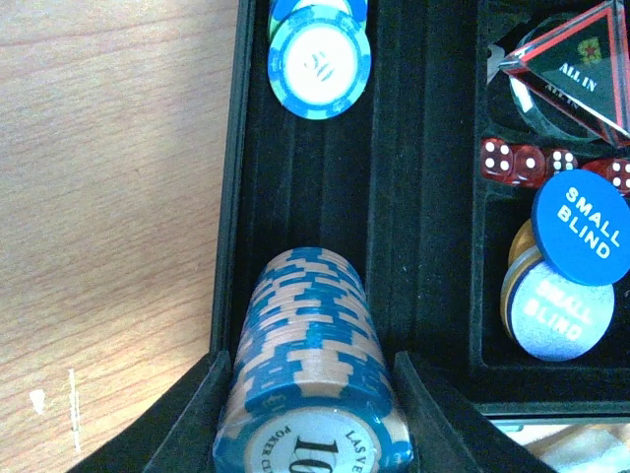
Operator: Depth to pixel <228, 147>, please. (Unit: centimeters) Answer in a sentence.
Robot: The distance between the lens and pixel <228, 147> is 12.5 centimeters.
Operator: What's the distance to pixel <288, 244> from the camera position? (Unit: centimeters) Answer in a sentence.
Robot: Looking through the camera, pixel <288, 244> is about 14.9 centimeters away.
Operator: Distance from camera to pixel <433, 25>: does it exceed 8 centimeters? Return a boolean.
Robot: true
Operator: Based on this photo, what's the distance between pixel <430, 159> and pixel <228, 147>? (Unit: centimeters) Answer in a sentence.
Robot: The distance from pixel <430, 159> to pixel <228, 147> is 8.5 centimeters.
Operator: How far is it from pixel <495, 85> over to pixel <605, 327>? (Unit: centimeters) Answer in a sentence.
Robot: The straight-line distance between pixel <495, 85> and pixel <605, 327> is 11.5 centimeters.
